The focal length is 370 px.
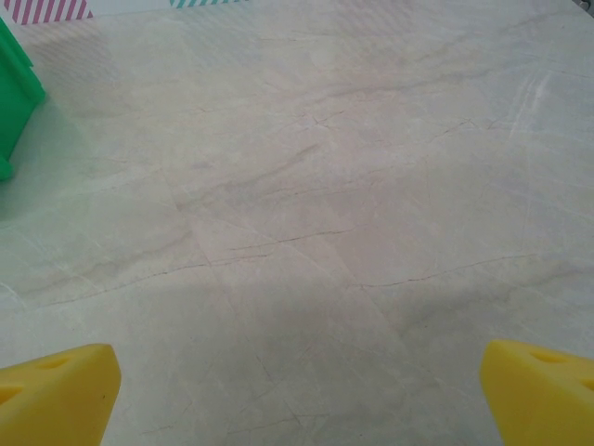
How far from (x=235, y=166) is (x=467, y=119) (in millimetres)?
155

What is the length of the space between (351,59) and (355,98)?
0.178 ft

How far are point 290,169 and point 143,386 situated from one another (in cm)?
13.9

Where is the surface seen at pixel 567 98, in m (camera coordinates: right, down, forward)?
(0.185, -0.085, 0.243)

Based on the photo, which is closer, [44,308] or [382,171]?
[44,308]

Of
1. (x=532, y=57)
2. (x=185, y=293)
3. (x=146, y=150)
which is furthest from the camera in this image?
(x=532, y=57)

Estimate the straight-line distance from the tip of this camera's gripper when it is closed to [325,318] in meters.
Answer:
0.072

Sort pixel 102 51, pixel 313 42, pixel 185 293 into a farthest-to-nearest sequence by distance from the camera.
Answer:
pixel 102 51 → pixel 313 42 → pixel 185 293

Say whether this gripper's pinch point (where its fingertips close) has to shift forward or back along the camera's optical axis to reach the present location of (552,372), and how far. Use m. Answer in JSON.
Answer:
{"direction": "back", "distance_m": 0.022}

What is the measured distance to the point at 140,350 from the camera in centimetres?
16.2

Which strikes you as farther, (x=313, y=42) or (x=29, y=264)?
(x=313, y=42)

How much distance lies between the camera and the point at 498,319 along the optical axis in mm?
156

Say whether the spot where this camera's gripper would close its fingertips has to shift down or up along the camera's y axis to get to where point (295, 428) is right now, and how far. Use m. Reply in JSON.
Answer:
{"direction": "down", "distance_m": 0.043}

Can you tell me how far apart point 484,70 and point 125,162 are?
268 mm

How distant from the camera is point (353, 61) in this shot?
11.55 inches

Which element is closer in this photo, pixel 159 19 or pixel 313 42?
pixel 313 42

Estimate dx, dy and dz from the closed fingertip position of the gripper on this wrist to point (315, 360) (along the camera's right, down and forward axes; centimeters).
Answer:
(0.8, 2.2, 6.0)

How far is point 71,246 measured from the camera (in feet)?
0.662

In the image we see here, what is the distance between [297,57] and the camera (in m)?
0.305

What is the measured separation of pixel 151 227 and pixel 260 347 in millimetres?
96

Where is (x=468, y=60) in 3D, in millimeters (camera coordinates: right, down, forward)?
(136, -126, 280)

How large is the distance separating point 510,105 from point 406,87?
7.0 cm

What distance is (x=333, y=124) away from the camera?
0.808ft

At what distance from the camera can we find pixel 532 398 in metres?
0.074

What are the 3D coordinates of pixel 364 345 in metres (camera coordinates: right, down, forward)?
(0.030, 0.051, 0.155)

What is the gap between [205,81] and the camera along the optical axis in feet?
0.968

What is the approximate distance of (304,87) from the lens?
0.276 m
